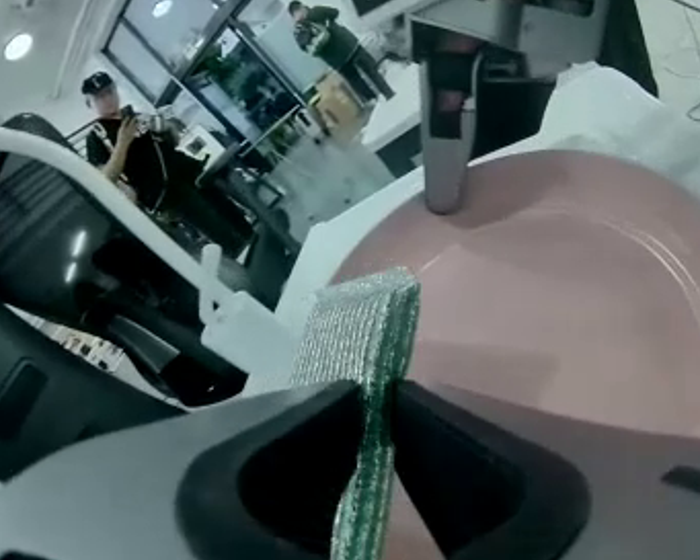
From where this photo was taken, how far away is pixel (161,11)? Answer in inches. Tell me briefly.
Around 135.0 inches.
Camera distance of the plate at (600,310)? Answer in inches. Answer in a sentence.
It's 5.3 inches away.
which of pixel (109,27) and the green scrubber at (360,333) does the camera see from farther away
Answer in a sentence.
Pixel (109,27) is further away.
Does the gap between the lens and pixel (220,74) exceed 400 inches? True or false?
false
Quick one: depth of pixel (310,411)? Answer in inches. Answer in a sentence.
The camera is 3.3 inches from pixel (310,411).
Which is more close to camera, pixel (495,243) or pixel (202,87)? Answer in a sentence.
Pixel (495,243) is closest.
